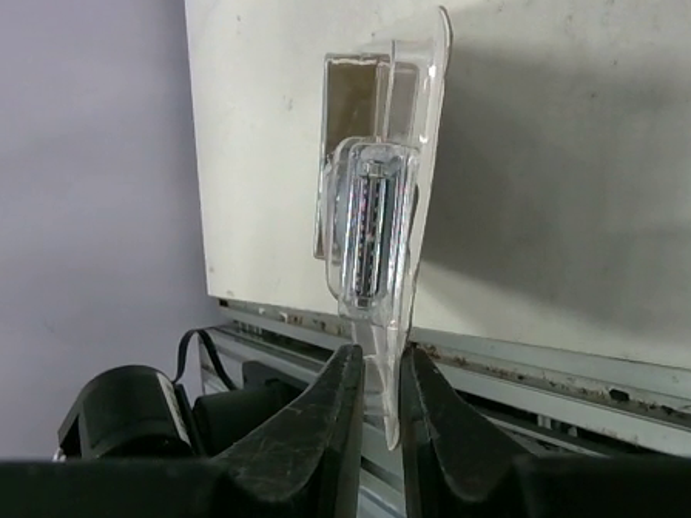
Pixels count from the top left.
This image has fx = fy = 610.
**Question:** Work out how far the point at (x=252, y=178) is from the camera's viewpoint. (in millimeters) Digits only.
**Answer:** 495

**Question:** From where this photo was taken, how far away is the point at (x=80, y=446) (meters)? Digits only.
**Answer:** 0.385

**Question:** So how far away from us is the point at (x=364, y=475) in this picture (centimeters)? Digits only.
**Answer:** 34.4

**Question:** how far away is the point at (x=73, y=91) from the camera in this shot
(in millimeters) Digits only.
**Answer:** 652

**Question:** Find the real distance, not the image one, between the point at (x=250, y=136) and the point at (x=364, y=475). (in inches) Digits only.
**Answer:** 11.0

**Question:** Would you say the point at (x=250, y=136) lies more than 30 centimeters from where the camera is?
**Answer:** yep

